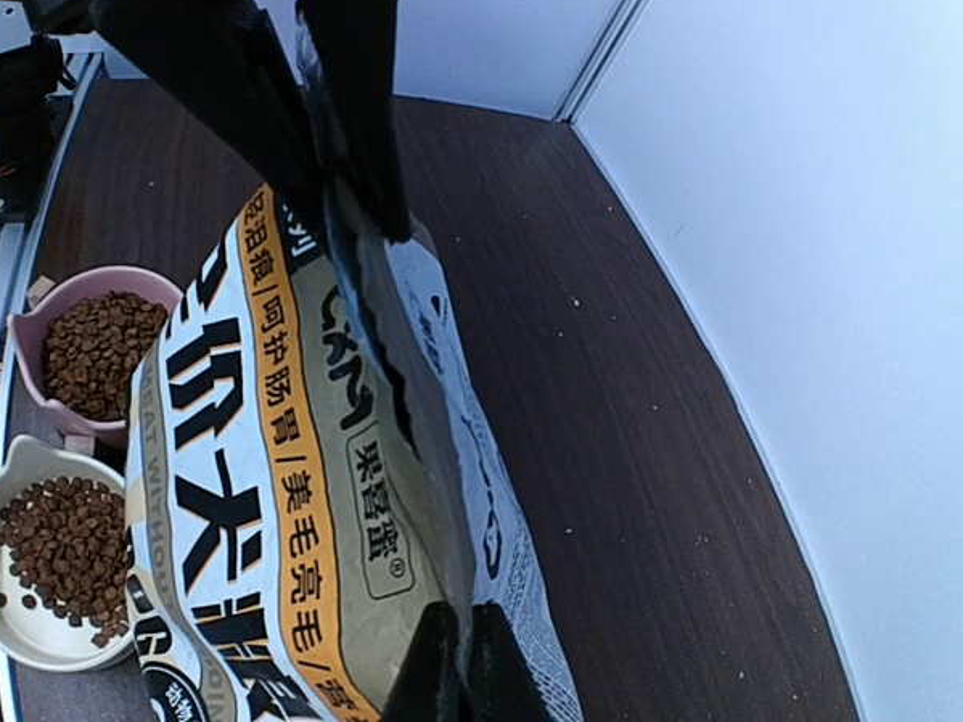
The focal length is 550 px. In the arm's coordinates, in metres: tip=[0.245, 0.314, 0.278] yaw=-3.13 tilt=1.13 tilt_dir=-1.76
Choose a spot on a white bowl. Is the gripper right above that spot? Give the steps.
White bowl: at (39, 640)
Where the gripper would land: (304, 673)
Offset right in the image: about -0.161 m
Offset up in the image: about -0.016 m (measured parallel to the ground, though from here the point appears above the landing spot)
Image right, in the arm's axes = (cos(yaw), sin(yaw)) = (cos(-3.13), sin(-3.13)) = (-1.000, -0.012)
Image up, in the arm's axes = (-sin(yaw), cos(yaw)) = (0.012, -1.000)
Move = offset right * image right + offset up * image up = -0.161 * (-1.000, -0.012) + (-0.016) * (0.012, -1.000) = (0.161, 0.018) m
Goal = tip + move = (0.245, 0.314) + (0.161, 0.018) = (0.406, 0.332) m
Length of the move = sqrt(0.161^2 + 0.018^2) = 0.162 m
Lined up (within 0.02 m)? 0.162 >= 0.02, so no
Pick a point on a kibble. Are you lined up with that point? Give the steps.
Kibble: at (65, 533)
Where the gripper would land: (304, 673)
Offset right in the image: about -0.155 m
Offset up in the image: about 0.050 m
Image right, in the arm's axes = (cos(yaw), sin(yaw)) = (cos(-3.13), sin(-3.13)) = (-1.000, -0.012)
Image up, in the arm's axes = (-sin(yaw), cos(yaw)) = (0.012, -1.000)
Move = offset right * image right + offset up * image up = -0.155 * (-1.000, -0.012) + 0.050 * (0.012, -1.000) = (0.156, -0.048) m
Goal = tip + move = (0.245, 0.314) + (0.156, -0.048) = (0.401, 0.266) m
Length of the move = sqrt(0.156^2 + (-0.048)^2) = 0.163 m
Lined up (within 0.02 m)? 0.163 >= 0.02, so no
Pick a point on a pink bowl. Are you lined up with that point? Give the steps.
Pink bowl: at (28, 328)
Where the gripper would land: (304, 673)
Offset right in the image: about -0.221 m
Offset up in the image: about 0.165 m
Image right, in the arm's axes = (cos(yaw), sin(yaw)) = (cos(-3.13), sin(-3.13)) = (-1.000, -0.012)
Image up, in the arm's axes = (-sin(yaw), cos(yaw)) = (0.012, -1.000)
Move = offset right * image right + offset up * image up = -0.221 * (-1.000, -0.012) + 0.165 * (0.012, -1.000) = (0.223, -0.162) m
Goal = tip + move = (0.245, 0.314) + (0.223, -0.162) = (0.468, 0.152) m
Length of the move = sqrt(0.223^2 + (-0.162)^2) = 0.276 m
Lined up (within 0.02 m)? 0.276 >= 0.02, so no
